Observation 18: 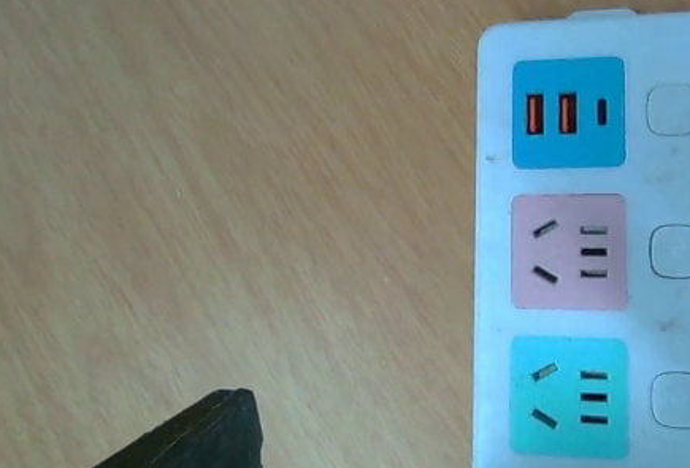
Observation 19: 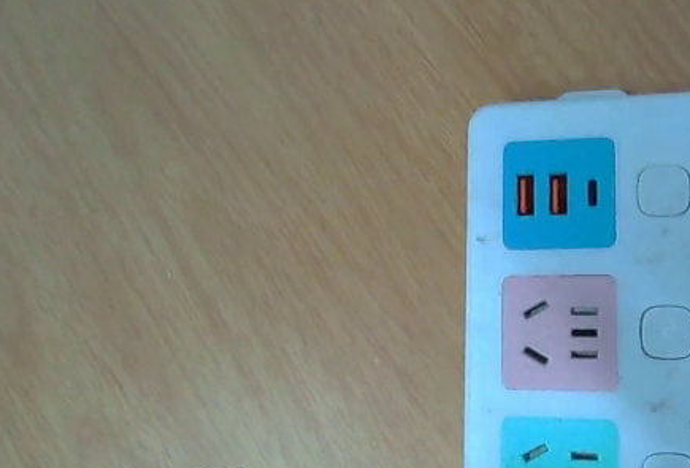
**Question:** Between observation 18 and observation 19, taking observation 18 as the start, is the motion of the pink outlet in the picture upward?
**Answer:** no

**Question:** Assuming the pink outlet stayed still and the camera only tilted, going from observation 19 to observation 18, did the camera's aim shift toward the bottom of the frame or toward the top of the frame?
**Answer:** toward the bottom of the frame

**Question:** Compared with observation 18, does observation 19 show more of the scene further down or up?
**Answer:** up

